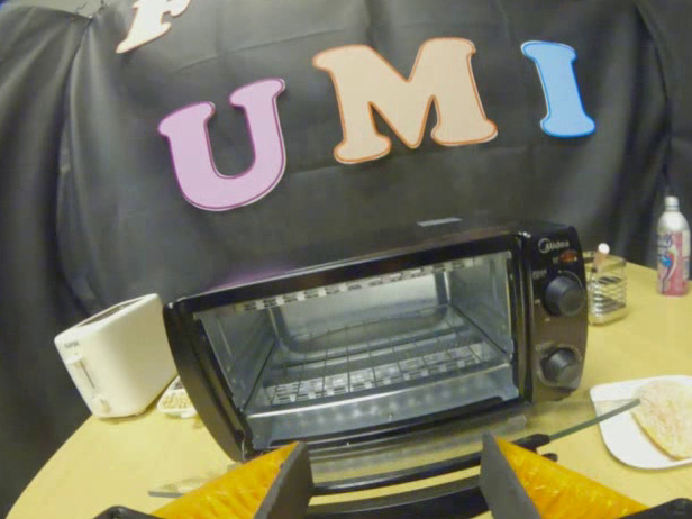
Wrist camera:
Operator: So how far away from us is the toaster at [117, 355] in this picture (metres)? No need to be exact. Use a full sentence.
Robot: The toaster at [117, 355] appears at a camera distance of 0.44 metres.
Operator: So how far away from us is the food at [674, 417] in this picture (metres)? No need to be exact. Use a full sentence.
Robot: The food at [674, 417] appears at a camera distance of 0.19 metres.
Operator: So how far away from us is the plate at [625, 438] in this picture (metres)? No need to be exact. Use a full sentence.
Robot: The plate at [625, 438] appears at a camera distance of 0.20 metres.
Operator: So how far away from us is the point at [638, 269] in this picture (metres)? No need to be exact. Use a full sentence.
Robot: The point at [638, 269] appears at a camera distance of 0.63 metres.
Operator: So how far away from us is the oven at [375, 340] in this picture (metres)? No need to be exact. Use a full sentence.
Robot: The oven at [375, 340] appears at a camera distance of 0.43 metres.
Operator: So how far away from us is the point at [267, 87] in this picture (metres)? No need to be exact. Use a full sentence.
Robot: The point at [267, 87] appears at a camera distance of 0.70 metres.
